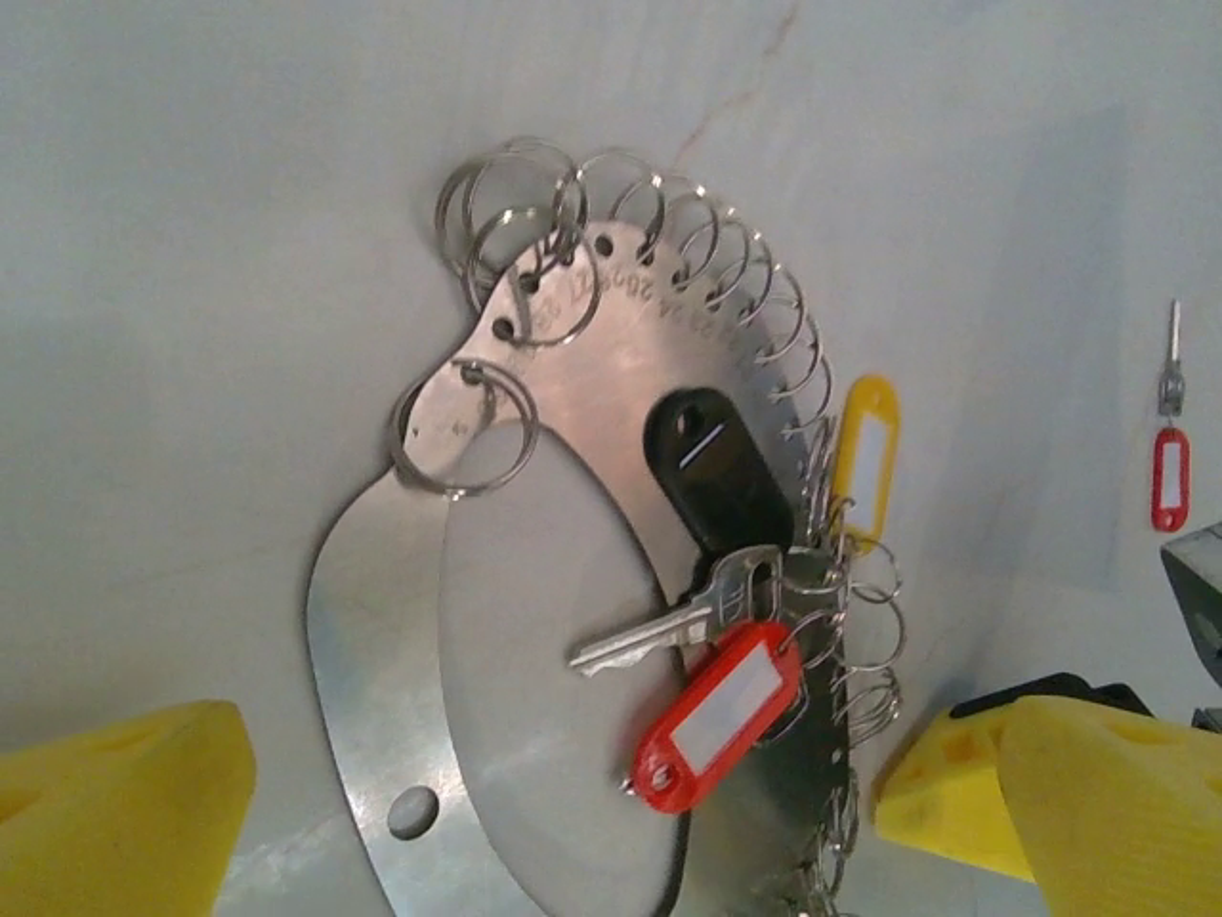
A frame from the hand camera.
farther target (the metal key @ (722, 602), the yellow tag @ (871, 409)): yellow tag
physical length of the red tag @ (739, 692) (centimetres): 5
